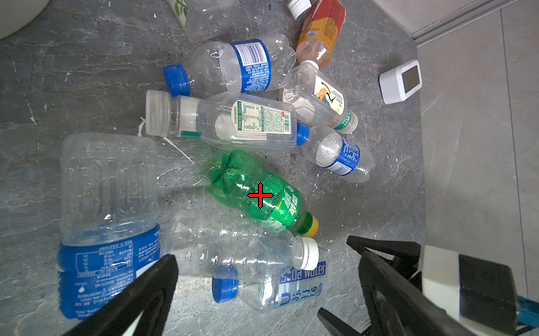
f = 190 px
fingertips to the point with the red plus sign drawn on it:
11 cm.
